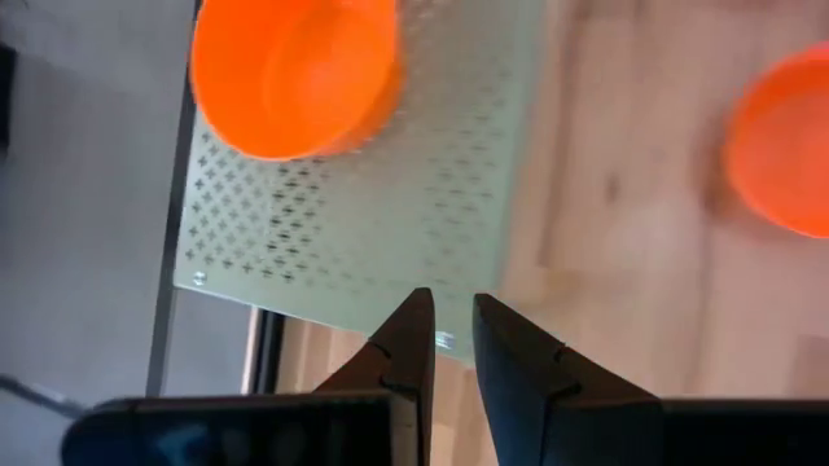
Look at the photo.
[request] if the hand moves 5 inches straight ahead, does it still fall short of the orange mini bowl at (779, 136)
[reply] yes
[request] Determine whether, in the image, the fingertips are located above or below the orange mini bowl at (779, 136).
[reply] below
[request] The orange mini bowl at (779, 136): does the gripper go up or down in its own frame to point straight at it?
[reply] up
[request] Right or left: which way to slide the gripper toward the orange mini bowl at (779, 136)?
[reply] right
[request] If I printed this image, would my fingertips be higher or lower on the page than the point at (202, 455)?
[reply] higher
